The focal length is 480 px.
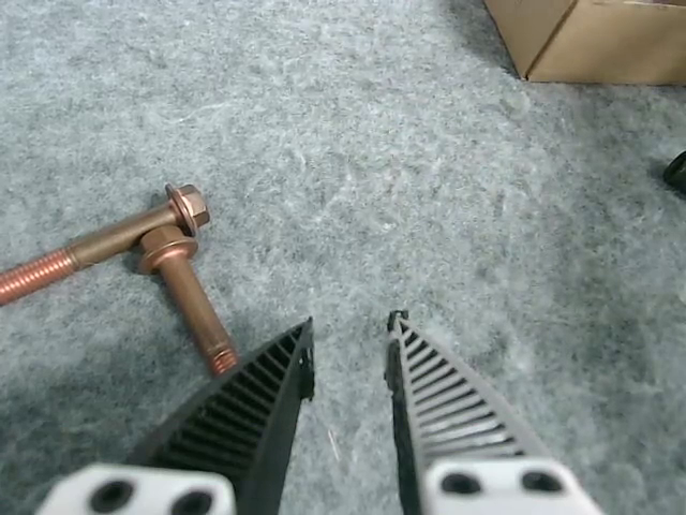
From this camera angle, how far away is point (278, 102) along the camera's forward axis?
0.220m

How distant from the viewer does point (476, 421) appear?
0.085 m

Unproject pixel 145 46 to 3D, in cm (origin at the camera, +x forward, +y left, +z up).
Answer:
(22.0, 9.0, 9.4)

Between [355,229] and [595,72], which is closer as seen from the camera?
[355,229]

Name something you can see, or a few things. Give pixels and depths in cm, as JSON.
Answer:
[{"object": "grey carpet", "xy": [355, 151], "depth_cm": 21.5}]

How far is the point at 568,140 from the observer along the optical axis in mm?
246

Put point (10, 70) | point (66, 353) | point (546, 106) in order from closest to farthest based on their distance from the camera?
point (66, 353)
point (10, 70)
point (546, 106)

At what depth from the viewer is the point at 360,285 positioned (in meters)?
0.185

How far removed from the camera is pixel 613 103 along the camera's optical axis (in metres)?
0.268

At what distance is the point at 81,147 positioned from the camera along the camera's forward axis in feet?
0.620

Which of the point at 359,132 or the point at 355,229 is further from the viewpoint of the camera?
the point at 359,132

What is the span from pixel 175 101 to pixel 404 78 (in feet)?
0.364

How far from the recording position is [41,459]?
0.138 m

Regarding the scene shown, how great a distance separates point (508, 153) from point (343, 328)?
0.406 ft

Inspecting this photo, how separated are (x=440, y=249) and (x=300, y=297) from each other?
0.204 ft

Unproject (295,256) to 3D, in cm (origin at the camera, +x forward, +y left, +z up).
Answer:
(18.5, 1.9, -0.1)

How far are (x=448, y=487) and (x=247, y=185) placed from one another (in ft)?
0.490

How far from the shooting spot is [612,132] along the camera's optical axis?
25.6cm
